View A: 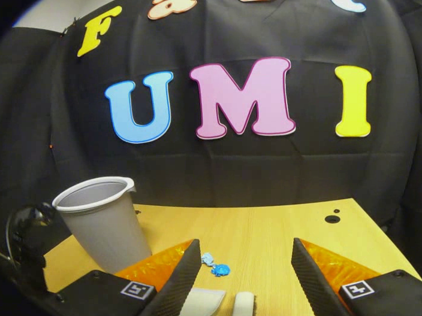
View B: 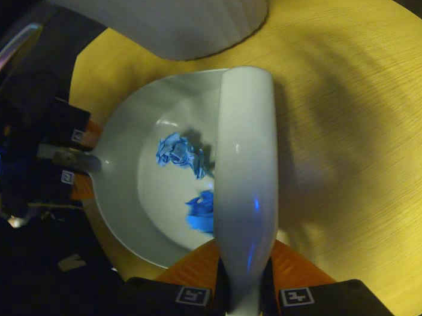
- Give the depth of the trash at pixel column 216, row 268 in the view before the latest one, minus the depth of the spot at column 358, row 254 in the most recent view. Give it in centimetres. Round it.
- 28 cm
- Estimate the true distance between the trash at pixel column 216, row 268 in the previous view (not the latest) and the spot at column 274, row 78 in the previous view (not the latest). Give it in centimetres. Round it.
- Roughly 69 cm
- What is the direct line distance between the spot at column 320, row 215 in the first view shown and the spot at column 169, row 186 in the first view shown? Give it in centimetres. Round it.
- Roughly 63 cm
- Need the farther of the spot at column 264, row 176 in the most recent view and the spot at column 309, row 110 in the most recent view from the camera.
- The spot at column 309, row 110 in the most recent view
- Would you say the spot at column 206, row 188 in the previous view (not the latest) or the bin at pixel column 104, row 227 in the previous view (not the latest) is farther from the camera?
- The spot at column 206, row 188 in the previous view (not the latest)
